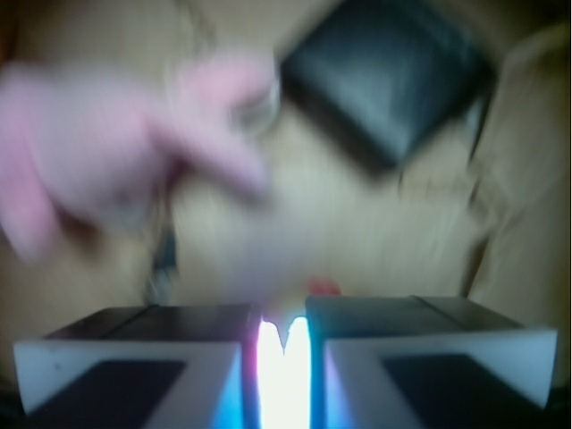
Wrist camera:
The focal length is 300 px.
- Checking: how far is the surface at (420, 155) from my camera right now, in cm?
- about 10 cm
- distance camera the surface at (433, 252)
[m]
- about 0.10 m
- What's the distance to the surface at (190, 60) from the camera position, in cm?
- about 10 cm
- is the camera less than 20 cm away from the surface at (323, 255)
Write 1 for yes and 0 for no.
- 1
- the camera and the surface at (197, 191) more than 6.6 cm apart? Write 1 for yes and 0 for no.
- 1
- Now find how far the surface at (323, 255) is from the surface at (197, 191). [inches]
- about 2 in
